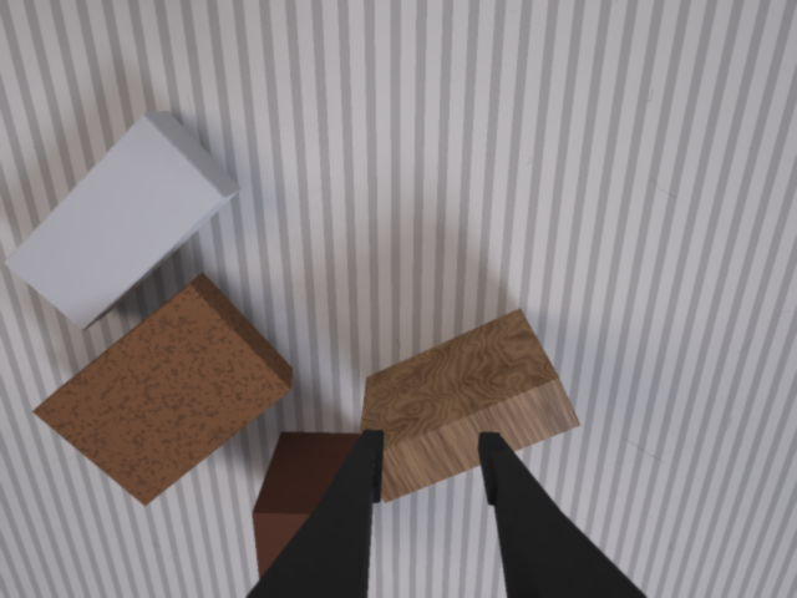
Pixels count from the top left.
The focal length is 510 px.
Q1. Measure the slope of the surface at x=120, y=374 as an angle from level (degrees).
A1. 13

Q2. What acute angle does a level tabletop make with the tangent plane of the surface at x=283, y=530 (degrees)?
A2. 0

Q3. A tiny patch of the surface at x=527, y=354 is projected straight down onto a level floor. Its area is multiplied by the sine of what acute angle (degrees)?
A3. 0

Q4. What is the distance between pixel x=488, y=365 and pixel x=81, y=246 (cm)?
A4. 18.1

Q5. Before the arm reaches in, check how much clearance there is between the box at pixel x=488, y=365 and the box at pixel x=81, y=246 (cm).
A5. 10.9

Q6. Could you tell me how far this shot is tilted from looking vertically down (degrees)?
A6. 22

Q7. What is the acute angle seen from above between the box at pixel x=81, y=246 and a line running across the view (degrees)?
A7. 40

